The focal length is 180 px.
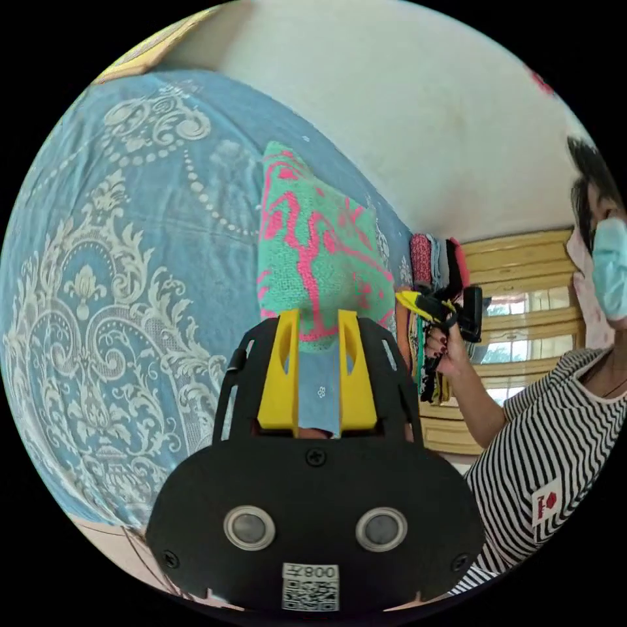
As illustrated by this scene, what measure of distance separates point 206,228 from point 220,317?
0.149 meters

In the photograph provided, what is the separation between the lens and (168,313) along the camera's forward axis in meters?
0.207

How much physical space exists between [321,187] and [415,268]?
1026 mm

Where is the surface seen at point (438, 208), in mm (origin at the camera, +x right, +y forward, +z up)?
(819, 925, 734)

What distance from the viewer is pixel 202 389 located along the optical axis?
0.231m

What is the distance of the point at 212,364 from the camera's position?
248mm

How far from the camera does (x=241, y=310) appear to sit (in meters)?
0.291

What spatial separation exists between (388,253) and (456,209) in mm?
770

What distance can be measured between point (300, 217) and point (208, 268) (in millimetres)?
162

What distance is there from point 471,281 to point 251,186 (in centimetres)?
175.7

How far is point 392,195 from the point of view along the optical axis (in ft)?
2.856

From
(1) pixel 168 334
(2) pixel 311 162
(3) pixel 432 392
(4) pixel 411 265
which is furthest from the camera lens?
(4) pixel 411 265

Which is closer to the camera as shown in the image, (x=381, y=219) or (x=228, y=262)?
(x=228, y=262)

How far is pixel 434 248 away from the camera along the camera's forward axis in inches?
41.03

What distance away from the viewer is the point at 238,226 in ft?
0.953

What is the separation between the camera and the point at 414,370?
0.699m

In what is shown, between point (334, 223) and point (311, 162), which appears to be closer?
point (334, 223)

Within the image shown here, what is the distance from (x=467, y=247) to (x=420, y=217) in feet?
2.311

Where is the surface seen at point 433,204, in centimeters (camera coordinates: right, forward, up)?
(75.6, 89.6, 73.3)

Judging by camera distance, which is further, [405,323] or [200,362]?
[405,323]

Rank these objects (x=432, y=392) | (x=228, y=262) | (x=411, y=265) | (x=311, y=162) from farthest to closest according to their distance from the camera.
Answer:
1. (x=411, y=265)
2. (x=432, y=392)
3. (x=311, y=162)
4. (x=228, y=262)

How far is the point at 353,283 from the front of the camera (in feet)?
0.969

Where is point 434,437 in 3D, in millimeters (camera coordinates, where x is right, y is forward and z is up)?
(1219, 1403, -1216)
